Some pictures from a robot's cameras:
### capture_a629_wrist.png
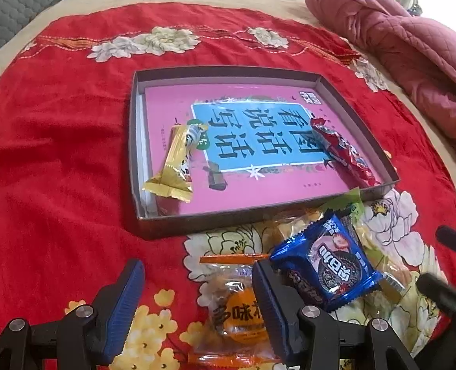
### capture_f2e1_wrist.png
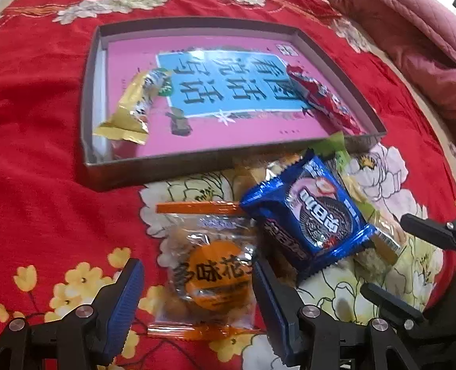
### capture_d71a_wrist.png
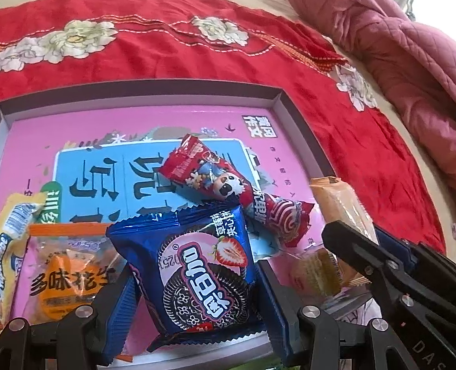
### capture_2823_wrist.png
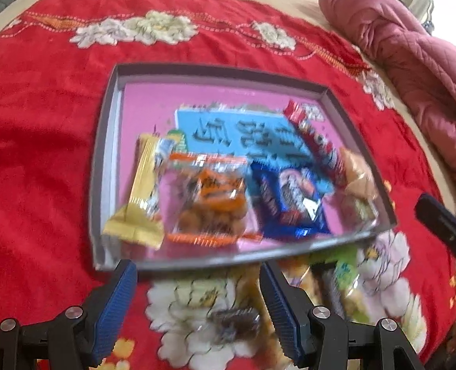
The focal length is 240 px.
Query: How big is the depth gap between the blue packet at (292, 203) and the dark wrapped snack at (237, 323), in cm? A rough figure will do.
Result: 5
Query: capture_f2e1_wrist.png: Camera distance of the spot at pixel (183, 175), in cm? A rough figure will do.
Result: 18
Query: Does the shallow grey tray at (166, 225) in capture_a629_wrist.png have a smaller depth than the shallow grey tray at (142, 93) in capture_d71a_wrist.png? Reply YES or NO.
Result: YES
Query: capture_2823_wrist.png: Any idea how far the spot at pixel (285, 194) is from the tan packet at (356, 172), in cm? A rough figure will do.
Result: 10
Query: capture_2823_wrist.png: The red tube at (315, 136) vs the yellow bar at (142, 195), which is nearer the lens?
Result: yellow bar
